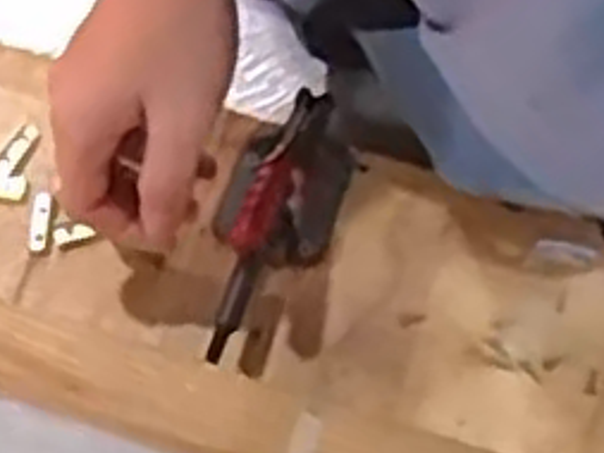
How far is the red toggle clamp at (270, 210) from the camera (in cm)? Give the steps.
Opposite edges: (307, 88), (217, 364)
Real size ≈ 13.3 cm
Size in pixels = √((307 - 217)² + (364 - 88)²) = 290 px
Focal length ≈ 1420 px
Depth = focal length × real size / size in pixels = 1420 × 13.3 / 290 = 65.1 cm
